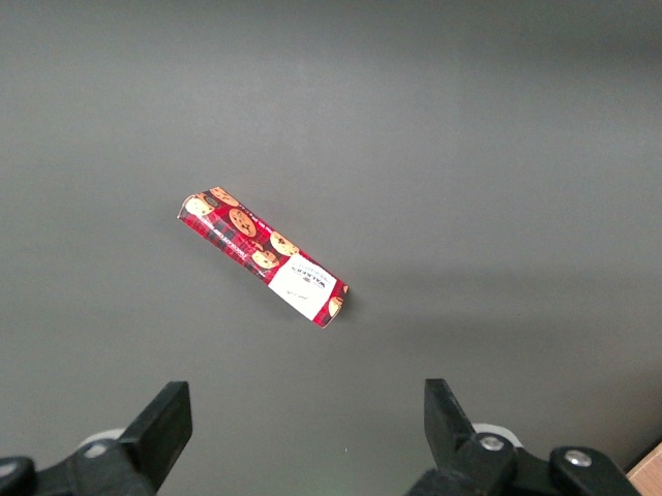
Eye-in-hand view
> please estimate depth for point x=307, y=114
53.9 centimeters.
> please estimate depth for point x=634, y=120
54.4 centimeters.
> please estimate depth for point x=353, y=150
54.8 centimeters.
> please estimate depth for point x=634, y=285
59.1 centimeters.
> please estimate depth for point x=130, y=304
59.0 centimeters.
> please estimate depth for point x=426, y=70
52.6 centimeters.
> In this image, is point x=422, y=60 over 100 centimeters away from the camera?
No.
